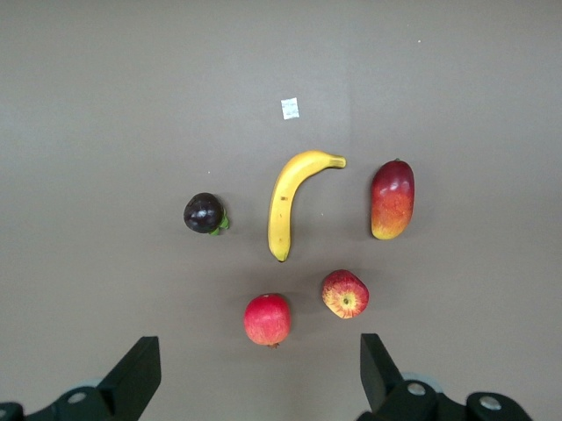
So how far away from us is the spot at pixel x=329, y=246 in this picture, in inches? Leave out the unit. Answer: 22.1
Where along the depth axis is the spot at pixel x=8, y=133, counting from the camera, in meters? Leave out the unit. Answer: 0.547
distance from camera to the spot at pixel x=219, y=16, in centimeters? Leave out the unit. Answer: 50.5
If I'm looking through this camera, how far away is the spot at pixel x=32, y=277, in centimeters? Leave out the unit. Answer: 58.9
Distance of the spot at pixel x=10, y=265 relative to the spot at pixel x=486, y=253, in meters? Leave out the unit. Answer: 0.809
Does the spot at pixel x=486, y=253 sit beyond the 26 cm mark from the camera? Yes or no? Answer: yes
